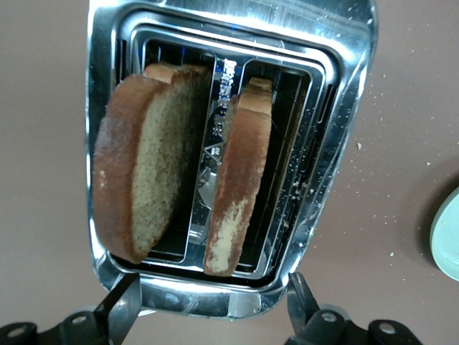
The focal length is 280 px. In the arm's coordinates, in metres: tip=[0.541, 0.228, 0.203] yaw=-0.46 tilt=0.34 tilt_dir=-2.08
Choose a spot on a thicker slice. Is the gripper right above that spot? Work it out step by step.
Thicker slice: at (147, 180)
Spot straight below the gripper: (225, 156)
Error right in the image ≈ -0.029 m
Error up in the image ≈ 0.068 m (measured in the arm's xy plane; from this camera angle, the point appears below the landing spot)
Image right, in the arm's axes = (cos(yaw), sin(yaw)) = (cos(-0.46), sin(-0.46)) = (0.896, -0.444)
Image up, in the arm's axes = (-sin(yaw), cos(yaw)) = (0.444, 0.896)
Move = error right × image right + error up × image up = -0.029 × (0.896, -0.444) + 0.068 × (0.444, 0.896) = (0.004, 0.074) m
Target = tip + move = (0.541, 0.228) + (0.004, 0.074) = (0.545, 0.302) m
Distance to move = √(0.004² + 0.074²) = 0.074 m
Lined up (within 0.02 m)? 0.074 ≥ 0.02, so no
